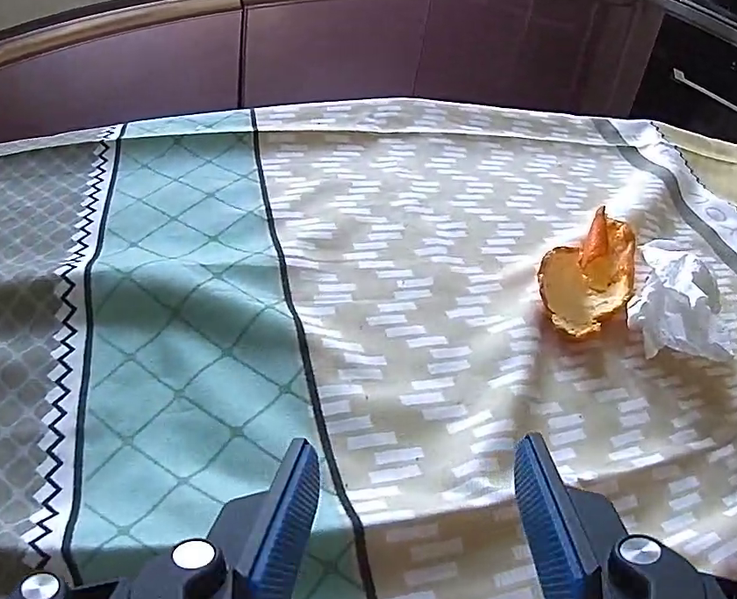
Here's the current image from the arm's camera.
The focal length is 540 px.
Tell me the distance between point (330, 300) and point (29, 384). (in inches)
~5 inches.
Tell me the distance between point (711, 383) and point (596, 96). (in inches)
~59 inches.
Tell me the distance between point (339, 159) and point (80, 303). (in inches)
~7 inches.
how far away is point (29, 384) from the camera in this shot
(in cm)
~17 centimeters.
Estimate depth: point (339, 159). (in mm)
~314 millimeters.
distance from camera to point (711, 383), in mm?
~214 millimeters.
